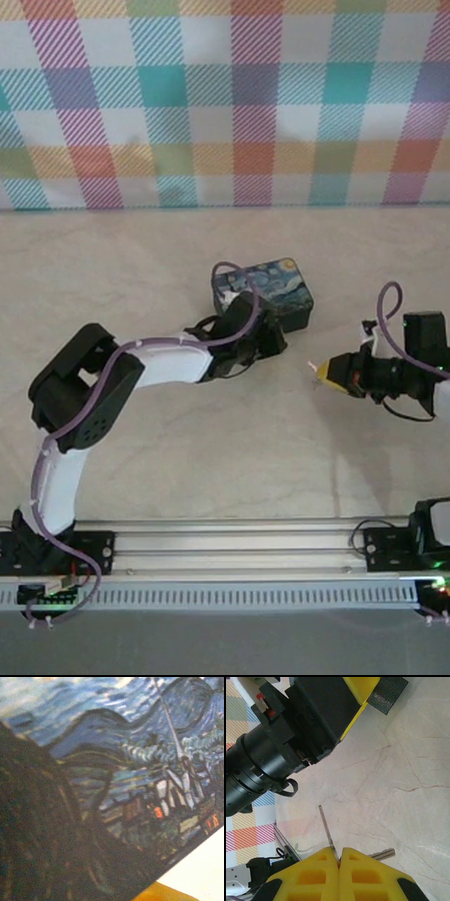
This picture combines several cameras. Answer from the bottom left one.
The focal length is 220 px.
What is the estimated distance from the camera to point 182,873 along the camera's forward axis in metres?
0.17

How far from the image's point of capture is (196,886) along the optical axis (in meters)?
0.17

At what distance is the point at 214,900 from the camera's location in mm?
185

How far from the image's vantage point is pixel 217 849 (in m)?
0.20

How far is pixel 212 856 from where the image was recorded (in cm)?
19.4

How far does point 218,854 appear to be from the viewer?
0.658 feet
